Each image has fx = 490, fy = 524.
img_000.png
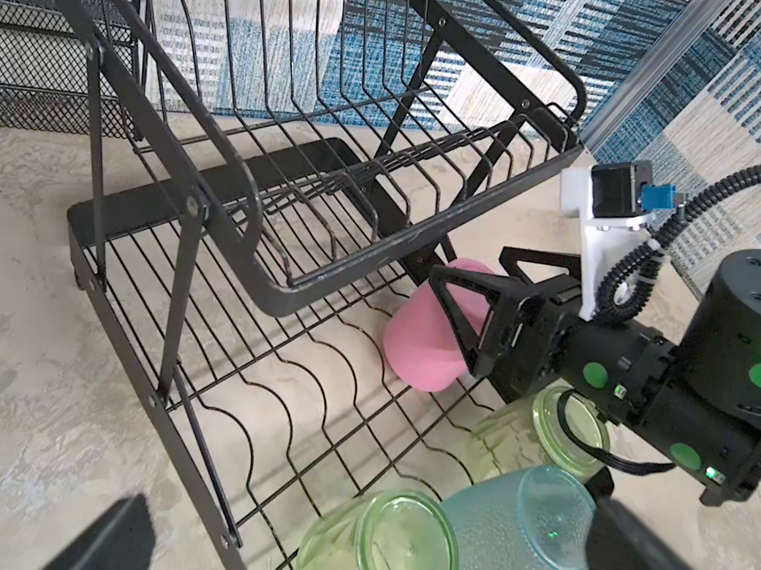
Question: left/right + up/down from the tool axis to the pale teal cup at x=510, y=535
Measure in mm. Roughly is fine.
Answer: 87 millimetres to the right and 187 millimetres down should do it.

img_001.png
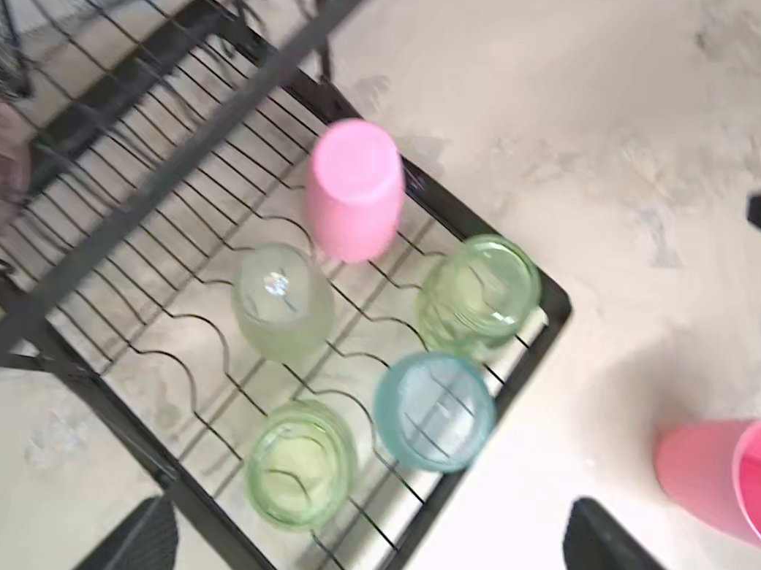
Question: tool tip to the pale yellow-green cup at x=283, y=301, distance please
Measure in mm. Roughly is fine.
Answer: 222 millimetres from the fingertips.

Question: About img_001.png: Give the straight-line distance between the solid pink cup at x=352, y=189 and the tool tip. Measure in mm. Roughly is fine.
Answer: 245 millimetres.

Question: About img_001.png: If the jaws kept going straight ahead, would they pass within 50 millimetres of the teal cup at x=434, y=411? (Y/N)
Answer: N

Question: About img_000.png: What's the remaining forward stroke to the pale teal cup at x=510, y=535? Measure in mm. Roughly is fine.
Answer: That'd be 126 millimetres.

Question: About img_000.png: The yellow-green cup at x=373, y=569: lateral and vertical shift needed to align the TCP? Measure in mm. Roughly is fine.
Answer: You'd go 6 millimetres to the right and 175 millimetres down.

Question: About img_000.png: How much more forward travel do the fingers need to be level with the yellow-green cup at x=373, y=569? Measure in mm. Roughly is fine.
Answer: 101 millimetres more.

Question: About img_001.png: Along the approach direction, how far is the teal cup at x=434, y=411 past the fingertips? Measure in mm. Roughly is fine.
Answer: 148 millimetres.

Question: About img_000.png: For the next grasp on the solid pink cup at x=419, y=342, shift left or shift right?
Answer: Right!

